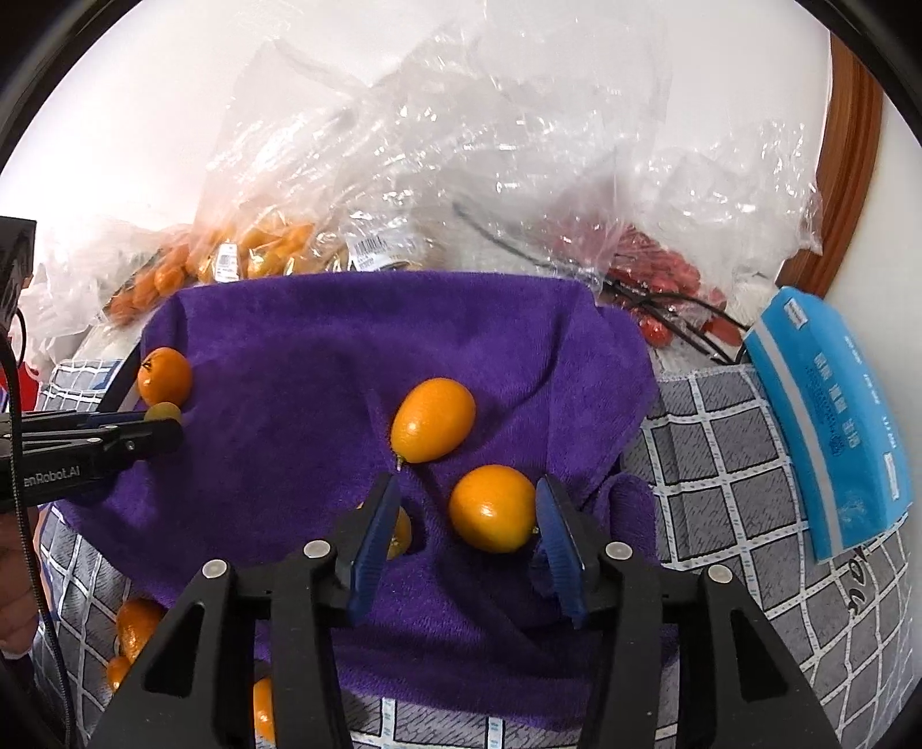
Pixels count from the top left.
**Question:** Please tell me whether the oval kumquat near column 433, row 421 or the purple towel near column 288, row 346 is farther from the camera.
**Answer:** The purple towel

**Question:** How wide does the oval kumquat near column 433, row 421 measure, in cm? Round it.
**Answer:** 4 centimeters

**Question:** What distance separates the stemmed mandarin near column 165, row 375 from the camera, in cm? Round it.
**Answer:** 16 centimeters

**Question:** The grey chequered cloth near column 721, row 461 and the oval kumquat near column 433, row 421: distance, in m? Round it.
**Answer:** 0.15 meters

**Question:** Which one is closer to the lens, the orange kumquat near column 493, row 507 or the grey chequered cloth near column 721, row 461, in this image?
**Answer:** The orange kumquat

